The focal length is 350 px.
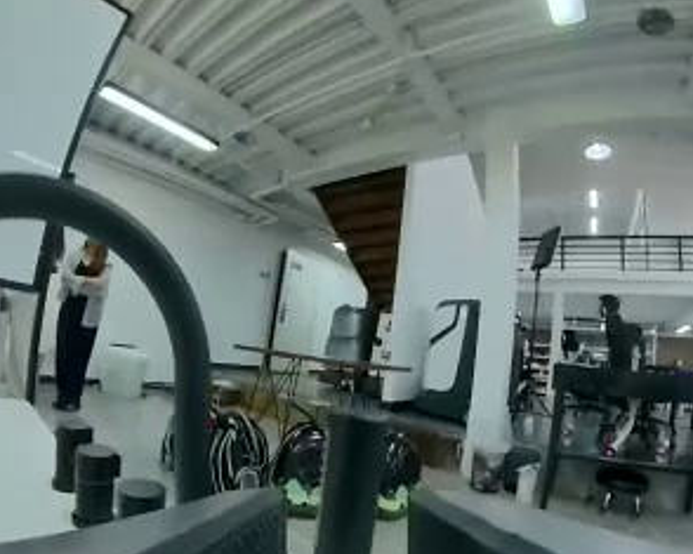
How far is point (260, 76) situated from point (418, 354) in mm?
2833

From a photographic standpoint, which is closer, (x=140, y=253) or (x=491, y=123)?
(x=140, y=253)

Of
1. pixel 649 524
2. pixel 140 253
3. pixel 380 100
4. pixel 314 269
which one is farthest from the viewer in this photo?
pixel 314 269

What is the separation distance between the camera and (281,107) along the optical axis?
2.893m

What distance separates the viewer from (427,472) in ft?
7.484

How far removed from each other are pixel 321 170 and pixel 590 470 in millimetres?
3623

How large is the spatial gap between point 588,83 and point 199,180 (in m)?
4.084

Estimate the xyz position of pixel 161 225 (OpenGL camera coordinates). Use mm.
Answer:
(-2270, 671, -4112)

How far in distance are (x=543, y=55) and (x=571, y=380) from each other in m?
2.181

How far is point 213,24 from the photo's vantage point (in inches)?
88.66

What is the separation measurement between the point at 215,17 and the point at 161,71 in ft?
2.424

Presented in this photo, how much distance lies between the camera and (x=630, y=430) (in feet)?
5.471

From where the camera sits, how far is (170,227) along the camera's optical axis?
13.790 feet

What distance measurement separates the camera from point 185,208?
171.06 inches

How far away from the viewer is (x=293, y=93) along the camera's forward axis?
2996 mm

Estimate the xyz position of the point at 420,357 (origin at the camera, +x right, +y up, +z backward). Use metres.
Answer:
(0.705, -0.754, -3.257)

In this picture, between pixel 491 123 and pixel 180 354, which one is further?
pixel 491 123

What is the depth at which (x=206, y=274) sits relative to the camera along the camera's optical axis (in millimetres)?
4533

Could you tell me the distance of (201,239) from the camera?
449.5 cm

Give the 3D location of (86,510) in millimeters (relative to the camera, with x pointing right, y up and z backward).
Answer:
(-280, -240, -279)

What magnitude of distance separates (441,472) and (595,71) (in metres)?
3.125

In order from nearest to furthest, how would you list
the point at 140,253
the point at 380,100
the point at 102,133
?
1. the point at 140,253
2. the point at 380,100
3. the point at 102,133
